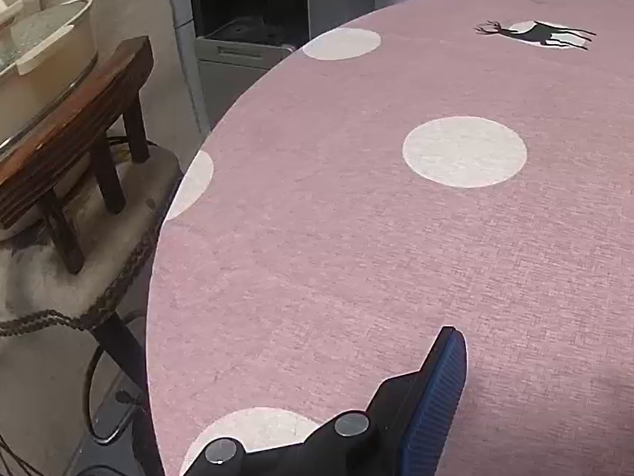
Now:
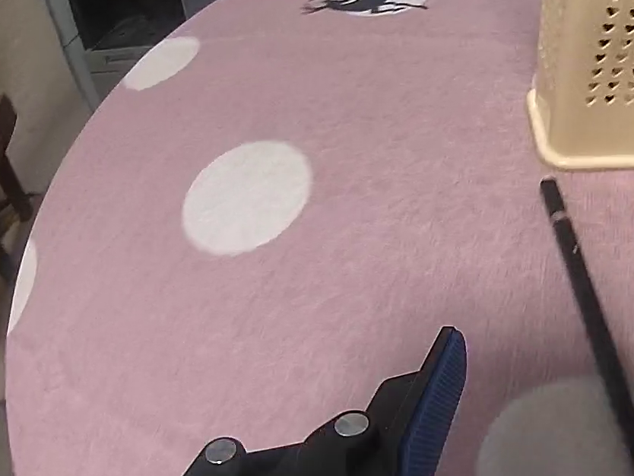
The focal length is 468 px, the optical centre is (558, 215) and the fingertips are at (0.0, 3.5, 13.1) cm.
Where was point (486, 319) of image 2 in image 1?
out of view
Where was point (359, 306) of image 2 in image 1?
[583, 235]
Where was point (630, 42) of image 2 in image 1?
out of view
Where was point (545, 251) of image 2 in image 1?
out of view
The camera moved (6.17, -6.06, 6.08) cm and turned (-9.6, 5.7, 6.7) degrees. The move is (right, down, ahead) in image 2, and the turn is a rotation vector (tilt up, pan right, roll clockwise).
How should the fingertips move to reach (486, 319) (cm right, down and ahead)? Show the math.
Match in image 1: out of view, so can't triangulate
Depth ≈ 16.2 cm
Right of the camera = (x − centre x) × depth ÷ focal length = (486 − 558) × 16.2 ÷ 468 = -2.5 cm
Down from the camera = (y − centre y) × depth ÷ focal length = (319 − 215) × 16.2 ÷ 468 = 3.6 cm
Offset = (right, down, depth) − fingertips = (-2.5, 3.6, 16.2) − (0.0, 3.5, 13.1) = (-2.5, 0.1, 3.1) cm
Between the fingers? no
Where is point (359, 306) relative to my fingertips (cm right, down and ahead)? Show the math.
Match in image 1: (583, 235)
Lens distortion: too large to triangulate
Depth ≈ 15.7 cm
Right of the camera ≈ -7.3 cm
Down from the camera ≈ 3.3 cm
Offset = (right, down, depth) − fingertips = (-7.3, 3.3, 15.7) − (0.0, 3.5, 13.1) = (-7.3, -0.2, 2.6) cm
Between the fingers? no
